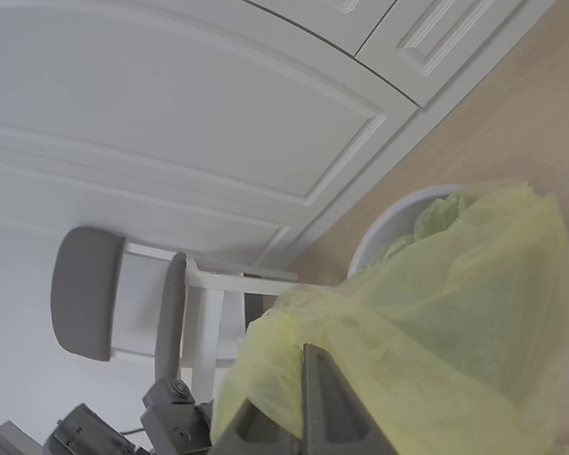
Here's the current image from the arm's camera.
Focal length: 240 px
### Camera distance of the point at column 237, row 128 (mm)?
422

### Let me know the depth of the point at column 106, row 85. (in mm)
311

### Which object, the point at column 288, row 31 or the point at column 266, row 139, has more distance to the camera?
point at column 266, row 139

